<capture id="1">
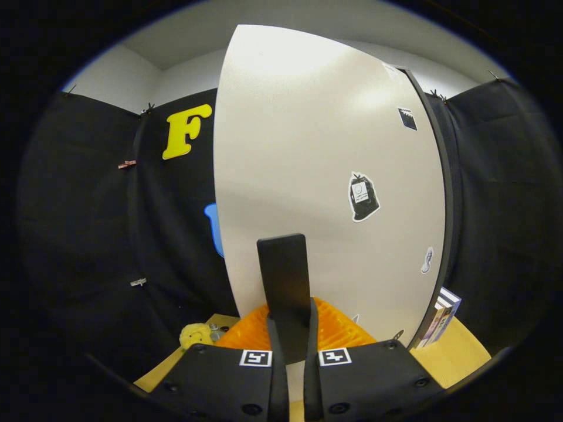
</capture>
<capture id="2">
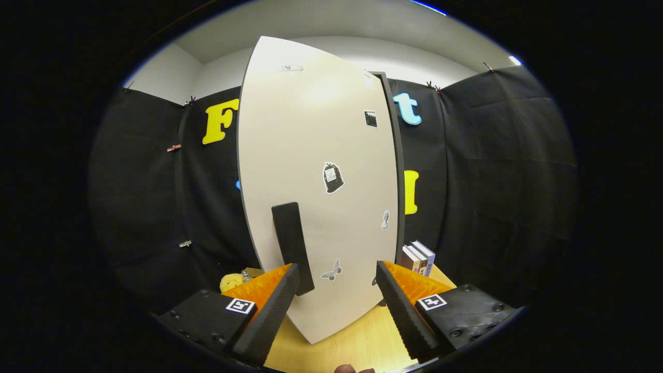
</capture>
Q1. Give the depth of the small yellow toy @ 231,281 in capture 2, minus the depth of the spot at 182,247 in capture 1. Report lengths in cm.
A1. -25.8

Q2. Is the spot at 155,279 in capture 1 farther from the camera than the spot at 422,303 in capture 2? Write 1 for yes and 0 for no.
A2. 1

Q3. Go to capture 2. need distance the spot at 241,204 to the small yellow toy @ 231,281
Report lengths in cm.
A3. 46.9

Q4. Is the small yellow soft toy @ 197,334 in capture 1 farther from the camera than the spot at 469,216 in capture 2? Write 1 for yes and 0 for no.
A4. 0

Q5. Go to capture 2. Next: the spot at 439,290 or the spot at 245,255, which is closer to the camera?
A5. spot at 439,290

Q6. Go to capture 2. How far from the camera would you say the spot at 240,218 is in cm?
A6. 83.0

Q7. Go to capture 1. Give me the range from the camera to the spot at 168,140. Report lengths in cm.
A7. 79.7

